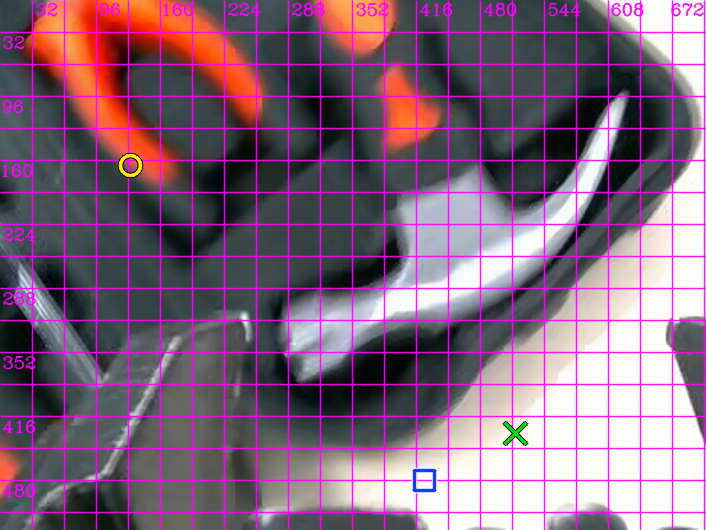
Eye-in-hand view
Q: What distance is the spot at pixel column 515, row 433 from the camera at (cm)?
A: 15.2 cm
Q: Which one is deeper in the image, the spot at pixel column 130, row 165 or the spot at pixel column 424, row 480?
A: the spot at pixel column 130, row 165
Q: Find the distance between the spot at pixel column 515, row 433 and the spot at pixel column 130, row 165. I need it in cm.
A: 12.5 cm
